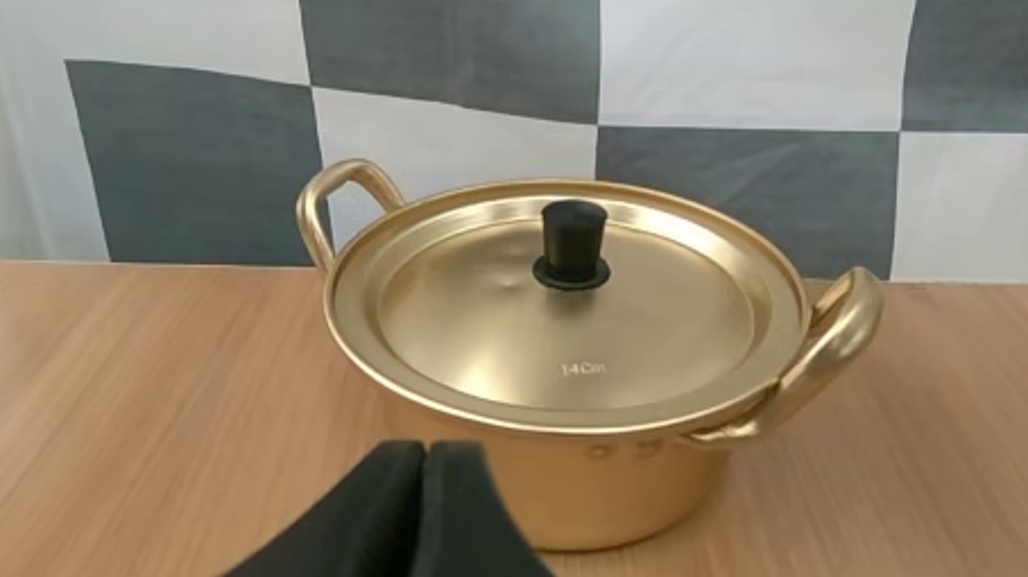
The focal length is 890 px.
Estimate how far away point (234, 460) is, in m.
0.343
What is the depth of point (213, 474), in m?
0.336
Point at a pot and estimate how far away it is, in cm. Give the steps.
Pixel: (607, 333)
Edge pixels: (339, 343), (824, 388)
Apparent size = √((824 - 339)² + (388 - 343)²) = 487 px
Actual size ≈ 15.3 cm
Depth = focal length · actual size / apparent size = 890 · 15.3 / 487 = 28.0 cm
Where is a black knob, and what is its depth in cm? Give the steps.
Pixel: (571, 265)
Edge pixels: (570, 200), (570, 288)
Apparent size = 288 - 200 = 88 px
Actual size ≈ 3.2 cm
Depth = focal length · actual size / apparent size = 890 · 3.2 / 88 = 32.4 cm
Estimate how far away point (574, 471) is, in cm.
27.2
